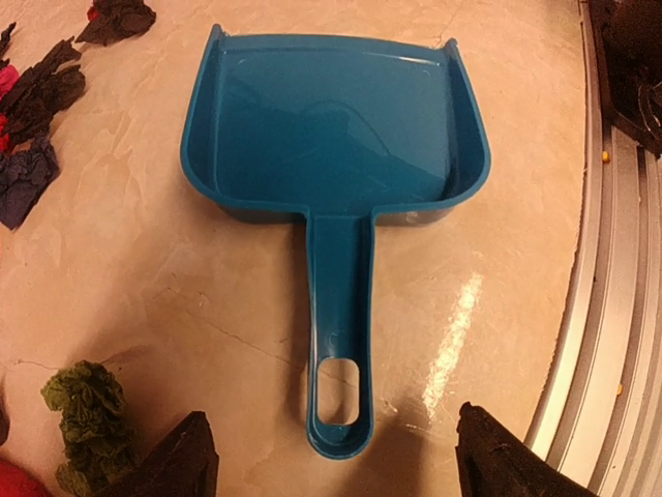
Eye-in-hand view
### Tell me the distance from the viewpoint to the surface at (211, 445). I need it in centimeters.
9.4 centimeters

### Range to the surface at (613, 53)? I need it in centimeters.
18.0 centimeters

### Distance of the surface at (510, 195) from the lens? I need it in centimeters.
14.6 centimeters

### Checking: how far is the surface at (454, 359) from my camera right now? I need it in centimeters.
12.2 centimeters

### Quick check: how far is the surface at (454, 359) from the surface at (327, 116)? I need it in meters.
0.110 meters

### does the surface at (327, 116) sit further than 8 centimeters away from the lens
yes

